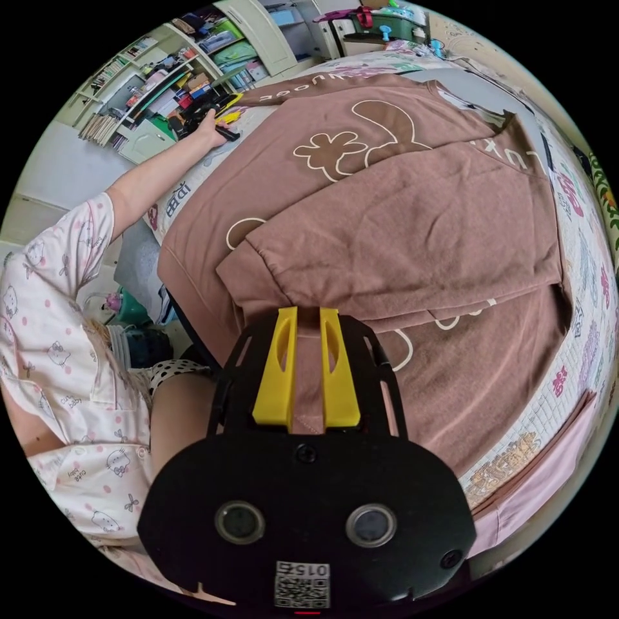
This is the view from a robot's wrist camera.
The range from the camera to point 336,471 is 4.1 cm.
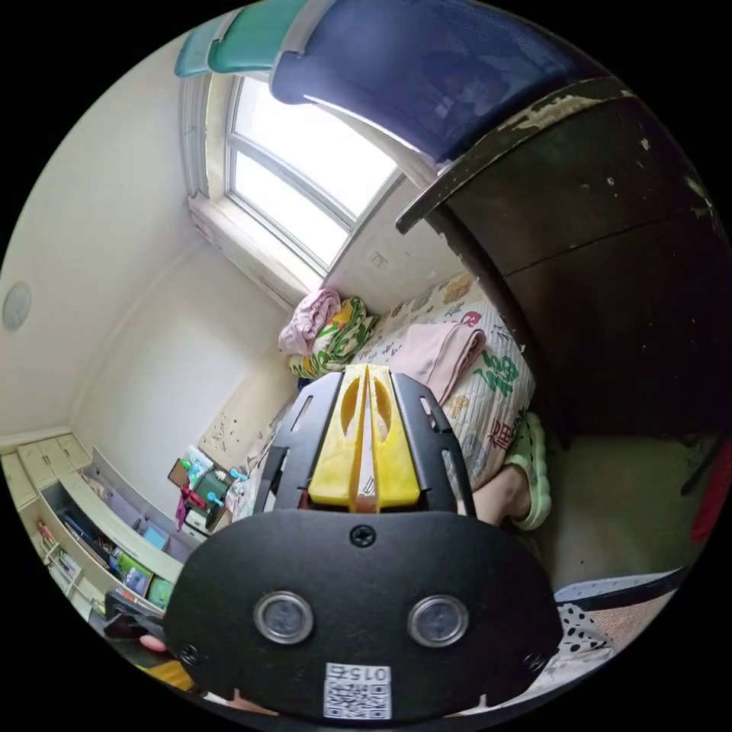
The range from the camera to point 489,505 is 43.3 cm.
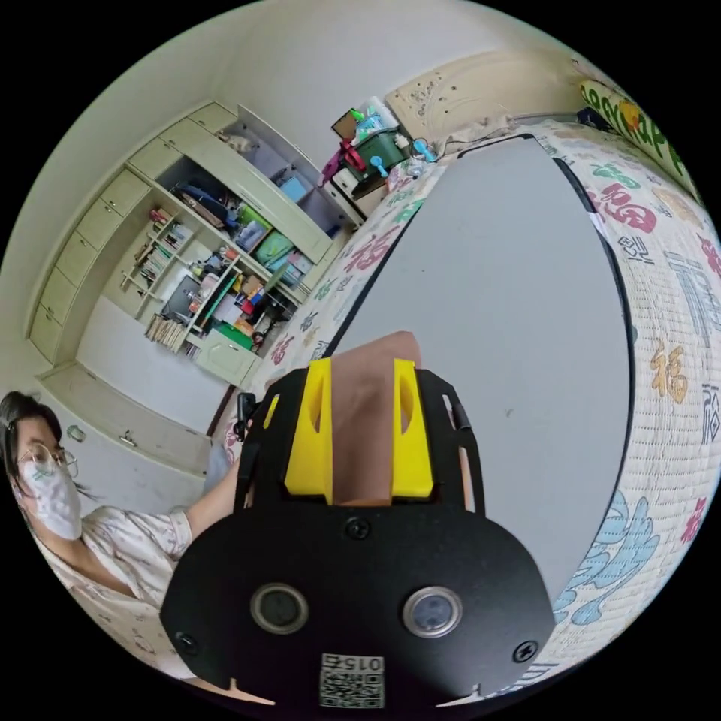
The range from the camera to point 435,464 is 6.6 cm.
